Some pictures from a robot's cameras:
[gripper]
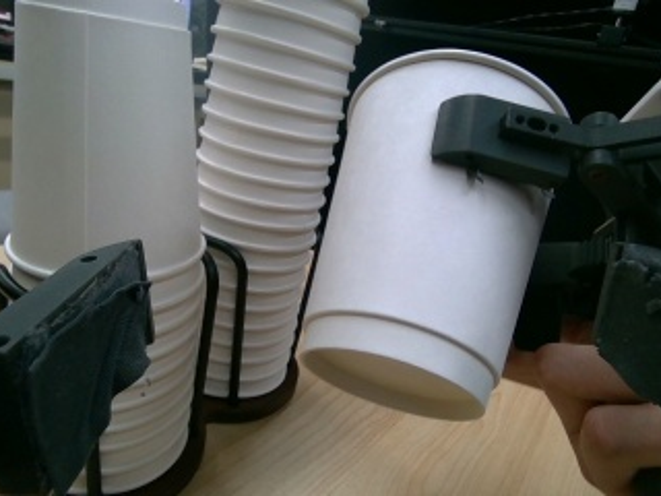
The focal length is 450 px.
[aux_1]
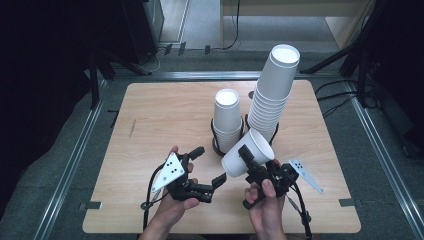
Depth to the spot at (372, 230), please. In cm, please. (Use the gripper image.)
13.5 cm
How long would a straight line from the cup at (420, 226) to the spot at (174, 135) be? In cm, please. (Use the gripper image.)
11.3 cm
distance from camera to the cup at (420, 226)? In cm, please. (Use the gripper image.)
13.0 cm
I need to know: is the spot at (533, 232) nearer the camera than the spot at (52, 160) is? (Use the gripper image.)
yes
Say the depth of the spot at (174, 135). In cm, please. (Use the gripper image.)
18.5 cm
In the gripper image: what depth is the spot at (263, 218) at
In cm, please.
26.5 cm
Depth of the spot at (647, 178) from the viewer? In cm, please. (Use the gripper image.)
12.9 cm
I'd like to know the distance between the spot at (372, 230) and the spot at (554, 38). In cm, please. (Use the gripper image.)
108.1 cm
